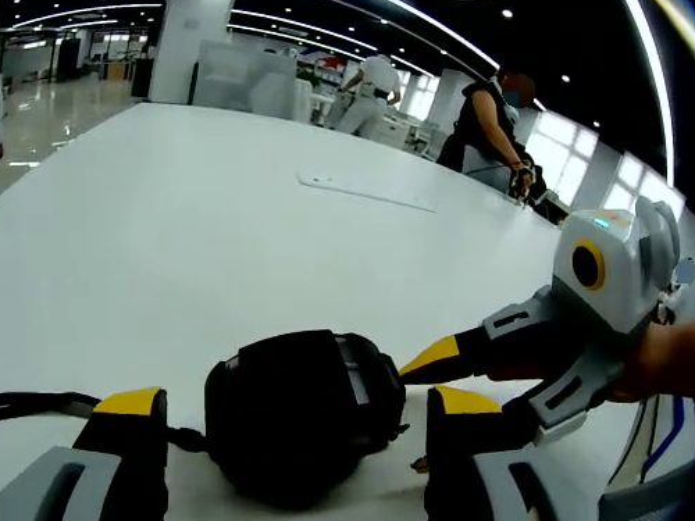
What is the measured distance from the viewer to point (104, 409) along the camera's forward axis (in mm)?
67

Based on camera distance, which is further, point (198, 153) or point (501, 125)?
point (501, 125)

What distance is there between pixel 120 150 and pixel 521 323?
0.571 meters

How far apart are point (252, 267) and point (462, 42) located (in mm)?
5698

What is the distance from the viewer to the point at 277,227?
32.8cm

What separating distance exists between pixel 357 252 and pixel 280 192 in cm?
15.5

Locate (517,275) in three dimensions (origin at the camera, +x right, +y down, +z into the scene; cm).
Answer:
(32.7, 2.9, 49.5)

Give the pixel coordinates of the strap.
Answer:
(11, 406)

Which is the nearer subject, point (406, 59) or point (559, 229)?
point (559, 229)

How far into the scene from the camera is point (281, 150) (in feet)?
1.944

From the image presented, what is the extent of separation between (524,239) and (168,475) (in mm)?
925

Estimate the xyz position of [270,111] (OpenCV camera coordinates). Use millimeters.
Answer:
(-296, -600, 1048)

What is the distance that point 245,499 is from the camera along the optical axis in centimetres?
10.5

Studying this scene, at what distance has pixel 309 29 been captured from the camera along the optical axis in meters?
4.979

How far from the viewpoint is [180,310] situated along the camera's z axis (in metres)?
0.186

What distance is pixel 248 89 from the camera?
38.38 inches

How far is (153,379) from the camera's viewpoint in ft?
0.448

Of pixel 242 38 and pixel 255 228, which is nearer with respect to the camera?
pixel 255 228
